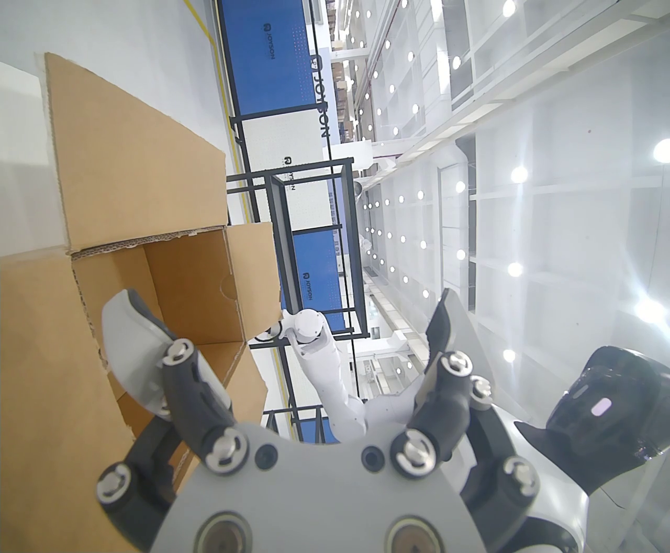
Seen from the camera, of the surface at (x=455, y=373) and the surface at (x=136, y=186) the further one is the surface at (x=136, y=186).
The surface at (x=448, y=357) and the surface at (x=509, y=69) sit about 219 inches from each other.
Of the surface at (x=448, y=357) and the surface at (x=76, y=336), nearest the camera position is the surface at (x=448, y=357).
Of the surface at (x=509, y=69) and the surface at (x=60, y=236), the more distant from the viewpoint is the surface at (x=509, y=69).
